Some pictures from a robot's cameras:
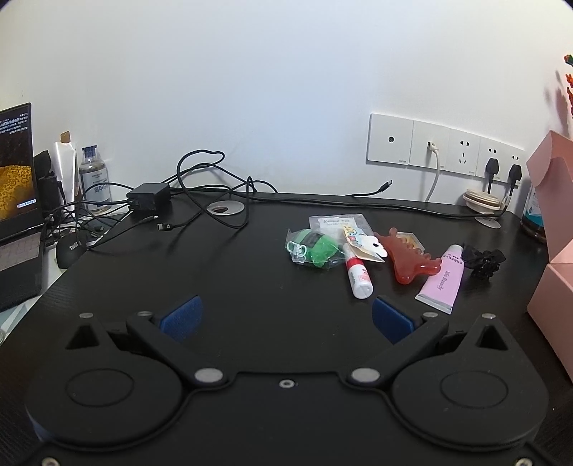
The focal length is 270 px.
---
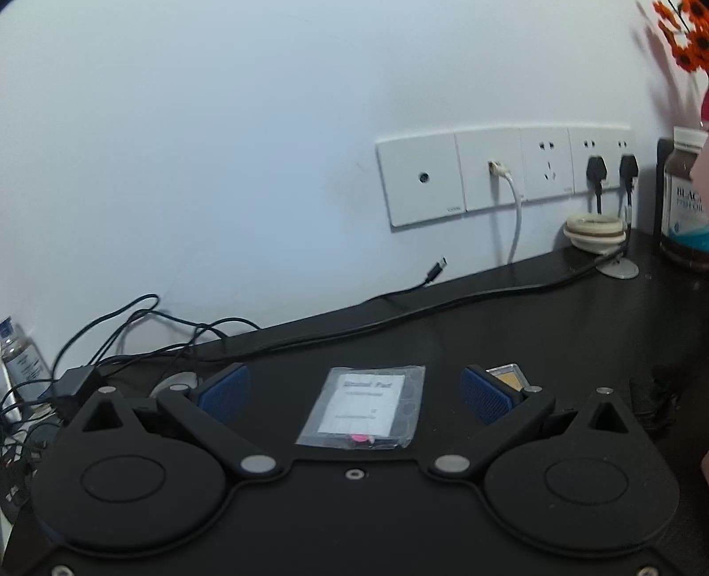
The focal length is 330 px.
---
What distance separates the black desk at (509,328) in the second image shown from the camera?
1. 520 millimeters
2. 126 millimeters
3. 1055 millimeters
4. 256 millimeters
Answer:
4
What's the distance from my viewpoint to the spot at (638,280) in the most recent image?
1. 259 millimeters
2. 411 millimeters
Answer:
1
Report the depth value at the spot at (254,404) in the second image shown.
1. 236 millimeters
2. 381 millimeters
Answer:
1
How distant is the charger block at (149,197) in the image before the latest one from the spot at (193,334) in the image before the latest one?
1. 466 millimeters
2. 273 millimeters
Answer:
2
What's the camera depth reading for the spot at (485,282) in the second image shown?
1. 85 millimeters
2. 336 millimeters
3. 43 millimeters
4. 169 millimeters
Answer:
2
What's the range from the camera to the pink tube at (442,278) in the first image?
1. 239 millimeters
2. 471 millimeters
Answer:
1
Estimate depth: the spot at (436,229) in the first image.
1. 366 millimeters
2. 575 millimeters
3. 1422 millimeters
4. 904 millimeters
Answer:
1
